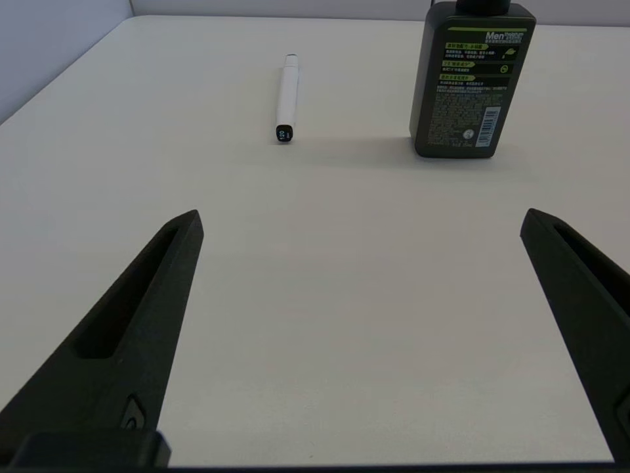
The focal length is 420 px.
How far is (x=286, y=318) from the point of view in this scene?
0.706 ft

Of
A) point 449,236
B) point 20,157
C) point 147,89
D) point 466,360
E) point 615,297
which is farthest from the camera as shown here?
point 147,89

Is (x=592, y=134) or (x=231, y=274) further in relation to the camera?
(x=592, y=134)

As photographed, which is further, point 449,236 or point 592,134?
point 592,134

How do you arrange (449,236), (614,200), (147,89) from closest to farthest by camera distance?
(449,236) → (614,200) → (147,89)

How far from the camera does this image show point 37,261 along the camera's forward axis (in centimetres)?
25.0

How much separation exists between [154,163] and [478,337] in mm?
255

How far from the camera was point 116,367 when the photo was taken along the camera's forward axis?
2.81 inches

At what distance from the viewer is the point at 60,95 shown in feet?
1.350

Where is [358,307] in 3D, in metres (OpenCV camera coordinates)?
(0.023, 0.037, 0.219)

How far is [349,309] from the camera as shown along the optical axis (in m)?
0.218

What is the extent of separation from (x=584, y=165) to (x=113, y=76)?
0.444 meters

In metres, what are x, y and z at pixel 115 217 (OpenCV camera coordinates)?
(-0.128, -0.012, 0.278)

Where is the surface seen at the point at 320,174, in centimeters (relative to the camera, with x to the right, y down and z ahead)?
(0.4, -4.5, 30.9)

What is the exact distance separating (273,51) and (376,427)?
1.437ft

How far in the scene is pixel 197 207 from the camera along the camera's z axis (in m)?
0.283

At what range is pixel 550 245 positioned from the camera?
0.334 feet

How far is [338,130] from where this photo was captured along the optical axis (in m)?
0.354

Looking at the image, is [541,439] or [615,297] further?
[541,439]

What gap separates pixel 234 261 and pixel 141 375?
0.167 m

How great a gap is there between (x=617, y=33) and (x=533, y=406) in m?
0.585

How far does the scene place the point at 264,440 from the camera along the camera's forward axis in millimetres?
171

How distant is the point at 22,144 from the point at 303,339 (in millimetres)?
295
